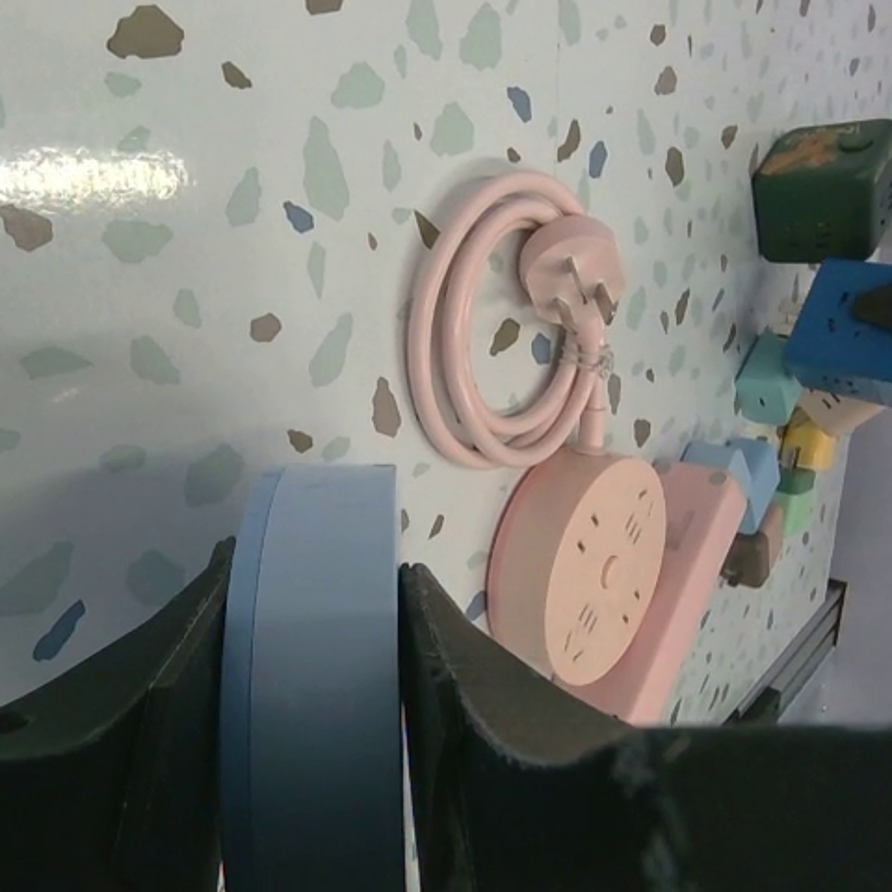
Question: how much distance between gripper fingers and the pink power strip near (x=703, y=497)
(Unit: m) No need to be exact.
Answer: 0.27

